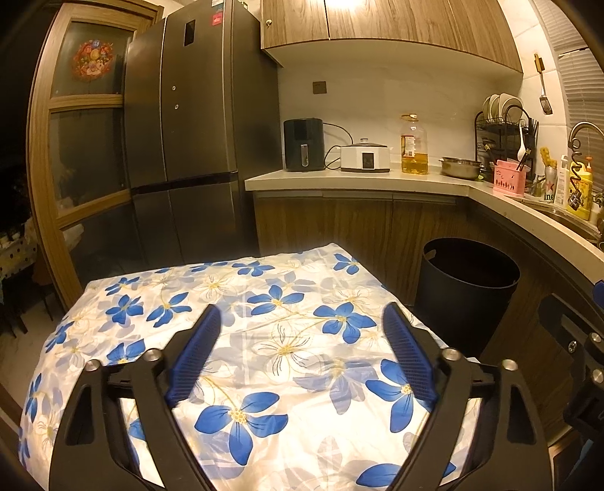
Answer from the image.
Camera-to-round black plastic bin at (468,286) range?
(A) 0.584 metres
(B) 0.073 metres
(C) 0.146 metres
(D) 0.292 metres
(D)

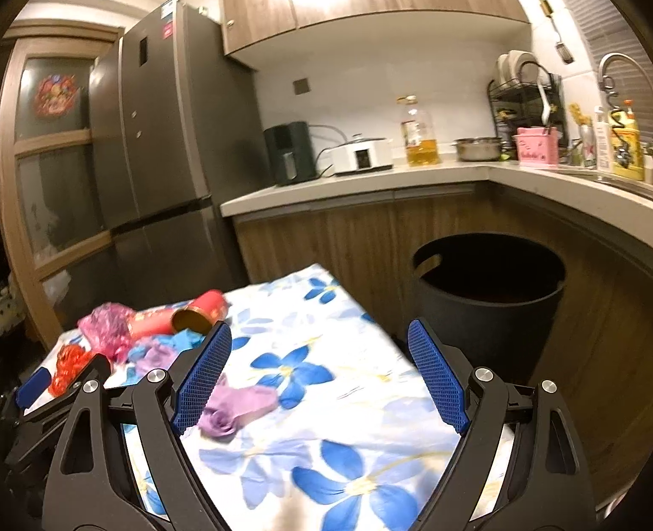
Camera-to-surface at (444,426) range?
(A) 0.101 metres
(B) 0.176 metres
(B)

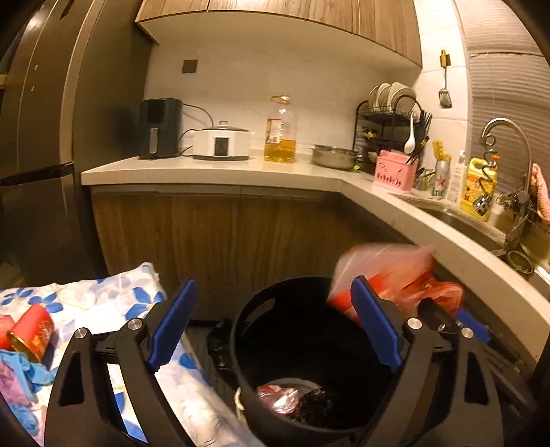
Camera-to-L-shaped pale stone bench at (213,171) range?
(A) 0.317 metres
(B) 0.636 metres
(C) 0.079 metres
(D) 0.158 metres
(B)

